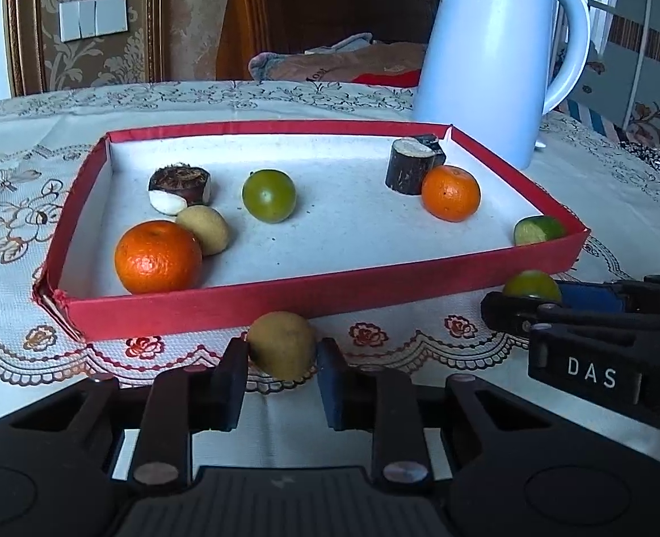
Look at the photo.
- the tan longan-like fruit @ (x=282, y=346) depth estimate: 16 cm
- the point at (x=36, y=338) camera distance: 17 cm
- estimated depth of the point at (x=307, y=124): 34 cm
- Distance (the tan longan-like fruit @ (x=282, y=346), the point at (x=307, y=124)): 24 cm
